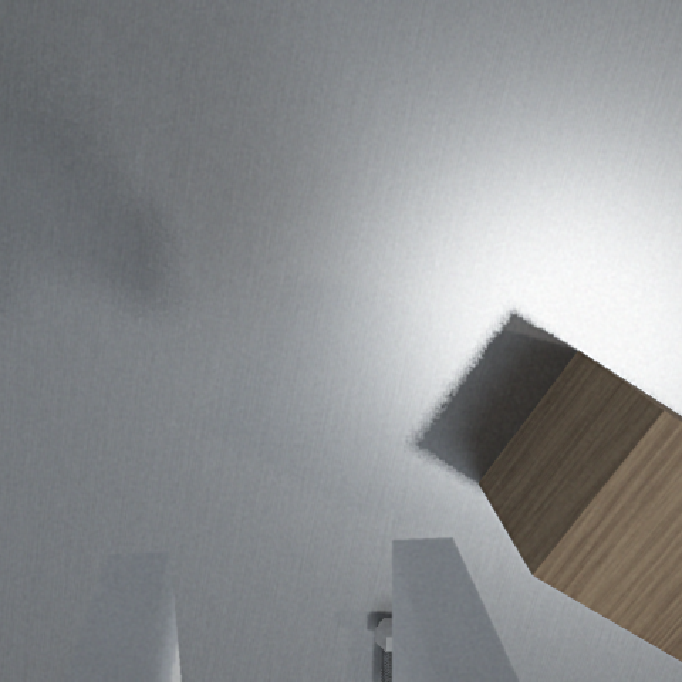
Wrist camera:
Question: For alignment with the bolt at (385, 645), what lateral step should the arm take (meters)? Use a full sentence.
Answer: The off-center distance of the bolt at (385, 645) from the gripper centerline is 0.034 m right.

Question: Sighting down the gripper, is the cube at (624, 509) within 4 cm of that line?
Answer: No.

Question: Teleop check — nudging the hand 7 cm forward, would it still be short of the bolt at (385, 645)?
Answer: Yes.

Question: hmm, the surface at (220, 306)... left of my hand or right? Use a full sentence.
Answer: Relative to the gripper, the surface at (220, 306) is on the left.

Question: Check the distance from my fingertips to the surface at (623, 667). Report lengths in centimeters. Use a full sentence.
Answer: The separation between the fingertips and the surface at (623, 667) measures 18.7 cm.

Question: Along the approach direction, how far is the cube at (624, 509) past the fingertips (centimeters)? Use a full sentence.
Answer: Projected onto the approach axis, the distance from the fingertips to the cube at (624, 509) comes to 6.3 cm.

